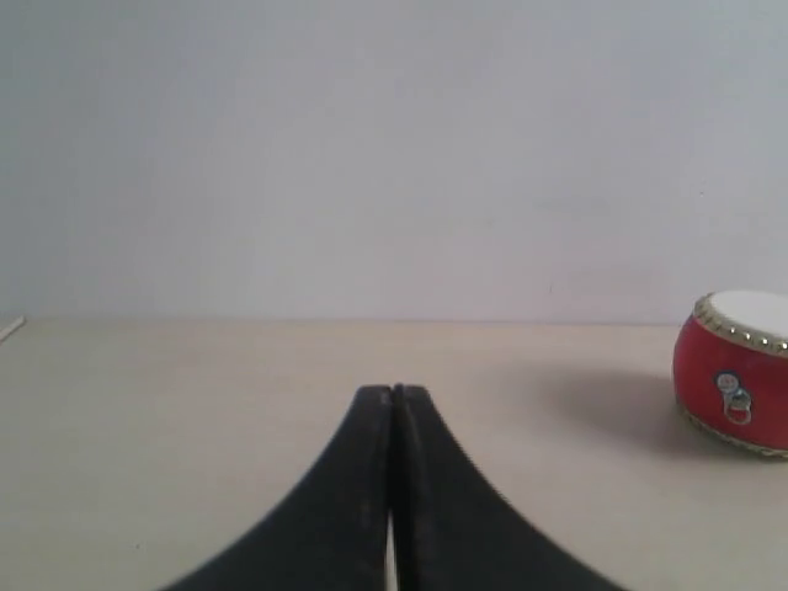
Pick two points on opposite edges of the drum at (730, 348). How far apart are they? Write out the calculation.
Physical size: about 13.0 cm
Edge pixels: (730, 291), (730, 440)
Apparent size = 440 - 291 = 149 px
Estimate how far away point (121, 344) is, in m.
0.649
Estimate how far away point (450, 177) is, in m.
0.652
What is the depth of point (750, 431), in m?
0.481
